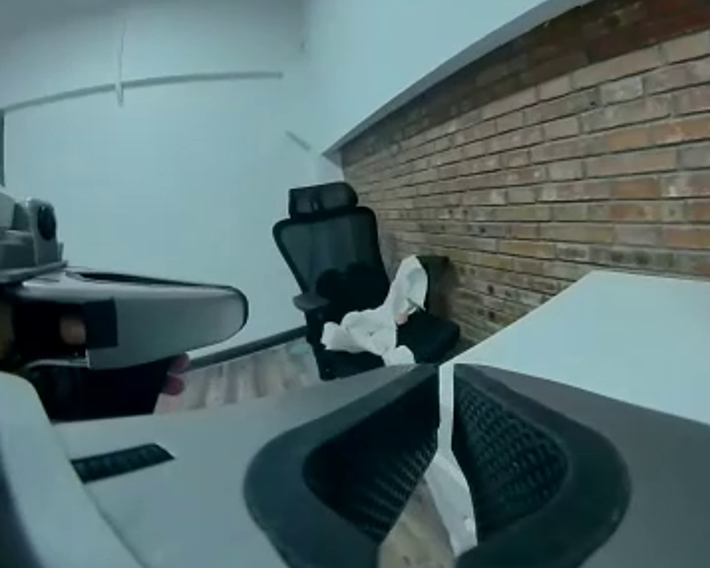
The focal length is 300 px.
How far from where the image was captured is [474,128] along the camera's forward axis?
84.9 centimetres

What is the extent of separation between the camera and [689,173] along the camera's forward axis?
0.328 meters

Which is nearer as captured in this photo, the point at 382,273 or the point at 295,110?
the point at 382,273

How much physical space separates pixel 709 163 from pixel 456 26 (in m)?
0.741

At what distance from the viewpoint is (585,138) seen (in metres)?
0.517

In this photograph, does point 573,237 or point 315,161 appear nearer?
point 573,237

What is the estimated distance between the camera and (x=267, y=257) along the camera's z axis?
2.270 metres

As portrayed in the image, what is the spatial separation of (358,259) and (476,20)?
107.7 centimetres

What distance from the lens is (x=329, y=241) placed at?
1.401m

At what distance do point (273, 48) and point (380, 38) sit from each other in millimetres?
1396

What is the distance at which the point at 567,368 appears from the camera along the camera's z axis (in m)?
0.357

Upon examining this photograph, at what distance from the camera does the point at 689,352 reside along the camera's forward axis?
25.6 cm

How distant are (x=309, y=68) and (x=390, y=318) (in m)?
1.934

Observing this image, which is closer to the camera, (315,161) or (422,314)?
(422,314)

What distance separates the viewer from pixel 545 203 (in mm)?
690

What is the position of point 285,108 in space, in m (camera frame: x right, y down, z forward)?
(-0.575, -1.261, 2.074)

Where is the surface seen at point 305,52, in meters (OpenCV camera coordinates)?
(-0.485, -1.725, 1.985)

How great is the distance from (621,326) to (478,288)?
71.6cm

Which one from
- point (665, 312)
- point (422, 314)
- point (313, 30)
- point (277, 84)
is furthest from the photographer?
point (277, 84)

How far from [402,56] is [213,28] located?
1.808 m

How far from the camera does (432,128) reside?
41.68 inches

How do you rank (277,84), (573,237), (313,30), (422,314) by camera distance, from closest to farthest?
(573,237)
(422,314)
(313,30)
(277,84)

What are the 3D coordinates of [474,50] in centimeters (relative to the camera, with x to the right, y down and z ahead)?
(29.7, -64.7, 64.1)
